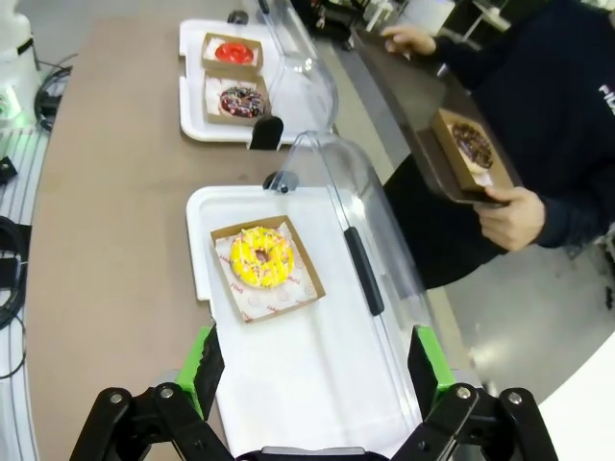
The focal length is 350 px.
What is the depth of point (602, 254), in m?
3.207
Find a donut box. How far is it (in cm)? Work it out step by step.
Location: (257, 304)
Edges: (252, 221), (282, 313)
Size in the image = sqrt((282 - 252)^2 + (313 - 221)^2) = 97 px
True size ≈ 14.3 cm
Depth = focal length * true size / size in the image = 350 * 14.3 / 97 = 51.6 cm
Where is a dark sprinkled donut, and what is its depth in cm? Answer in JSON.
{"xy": [244, 103], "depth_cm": 62.7}
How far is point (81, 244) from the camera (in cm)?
42.9
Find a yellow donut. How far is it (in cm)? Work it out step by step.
Location: (261, 254)
Edges: (231, 257), (293, 257)
Size in the image = 293 - 231 = 62 px
True size ≈ 9.1 cm
Depth = focal length * true size / size in the image = 350 * 9.1 / 62 = 51.4 cm
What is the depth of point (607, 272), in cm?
310.4
